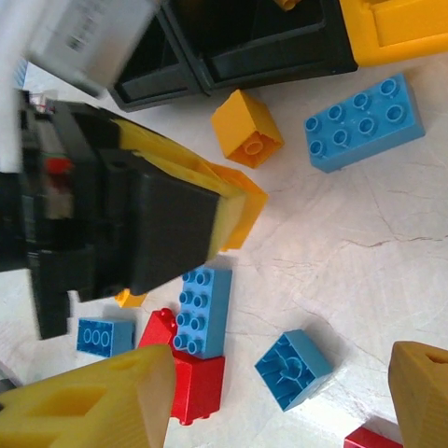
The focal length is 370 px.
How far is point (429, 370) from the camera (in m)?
0.073
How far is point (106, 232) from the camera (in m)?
0.143
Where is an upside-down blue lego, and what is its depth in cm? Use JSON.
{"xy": [293, 369], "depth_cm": 22.0}
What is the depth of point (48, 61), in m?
0.115
